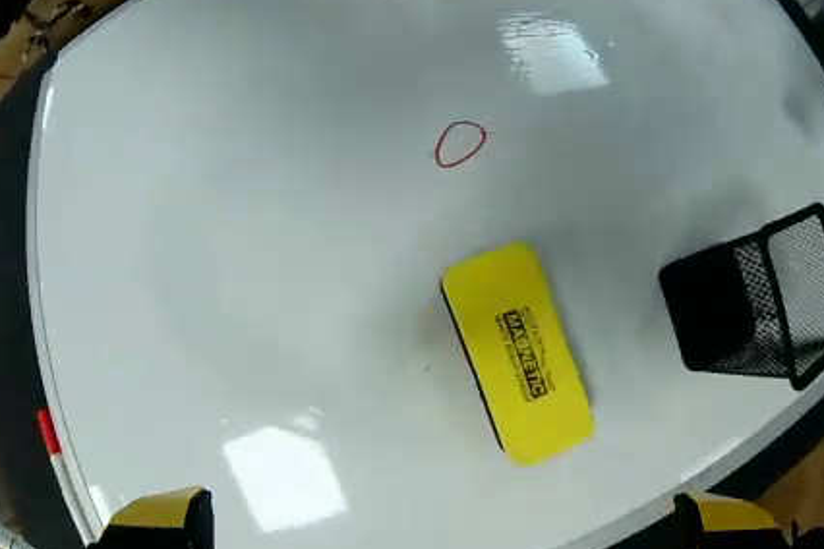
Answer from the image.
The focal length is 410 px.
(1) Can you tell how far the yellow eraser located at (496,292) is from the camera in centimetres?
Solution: 20.0
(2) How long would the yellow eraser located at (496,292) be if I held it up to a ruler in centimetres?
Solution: 10.8
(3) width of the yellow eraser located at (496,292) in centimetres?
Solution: 4.8
